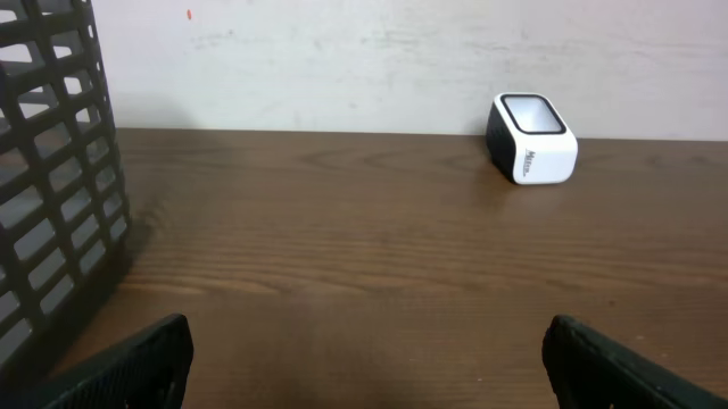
Q1. What's the distance to the point at (394,281) from the camera position?
A1. 0.333m, roughly.

Q2. How much distance separates the camera from the point at (679,344)?
A2. About 0.287m.

Q3. How far away does the point at (518,272) sit from the point where this was shot?
A3. Maybe 0.348m.

Q4. Report the depth value at the point at (276,252).
A4. 0.357m.

Q5. Seen from the camera, which is farther off, the point at (207,207) or the point at (399,21)?
A5. I'd go with the point at (399,21).

